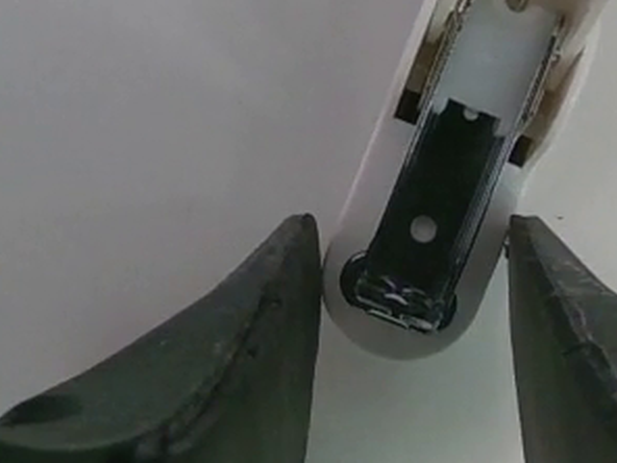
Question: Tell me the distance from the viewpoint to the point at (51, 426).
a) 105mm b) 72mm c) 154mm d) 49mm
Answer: b)

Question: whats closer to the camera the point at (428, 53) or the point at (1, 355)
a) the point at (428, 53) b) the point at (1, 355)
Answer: a)

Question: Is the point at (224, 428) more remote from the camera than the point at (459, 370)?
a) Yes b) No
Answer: b)

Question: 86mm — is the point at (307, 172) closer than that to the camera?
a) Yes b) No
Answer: b)

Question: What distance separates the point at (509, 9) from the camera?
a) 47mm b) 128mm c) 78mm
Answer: b)

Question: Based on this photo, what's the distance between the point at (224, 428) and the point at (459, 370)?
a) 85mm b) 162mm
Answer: a)

